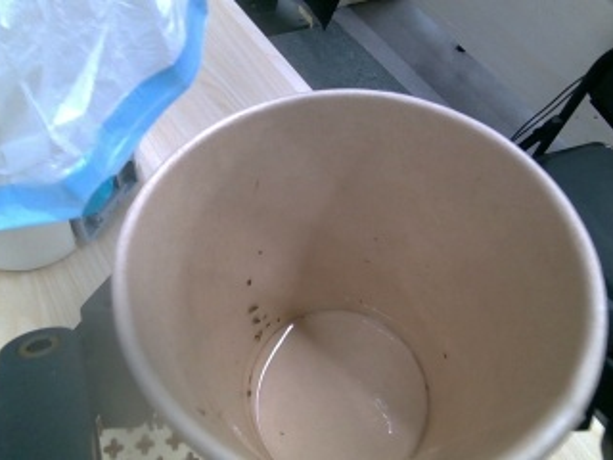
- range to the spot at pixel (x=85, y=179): 174 millimeters.
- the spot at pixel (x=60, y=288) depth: 295 millimeters.
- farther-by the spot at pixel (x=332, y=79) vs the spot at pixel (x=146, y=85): 1339 millimeters.
